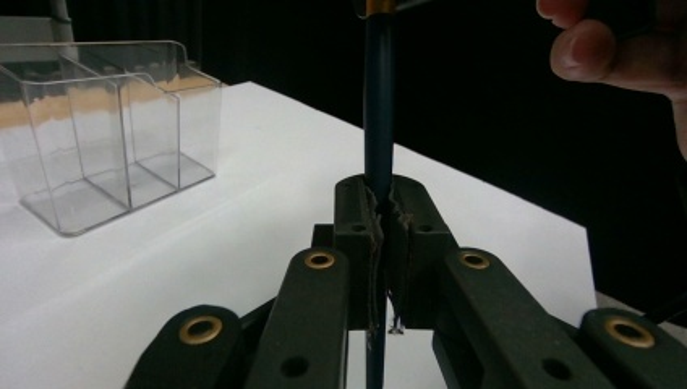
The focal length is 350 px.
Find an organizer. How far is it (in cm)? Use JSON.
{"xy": [110, 104], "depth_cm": 20.7}
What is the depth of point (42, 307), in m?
0.18
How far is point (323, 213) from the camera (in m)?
0.31
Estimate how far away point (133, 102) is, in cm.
21.8
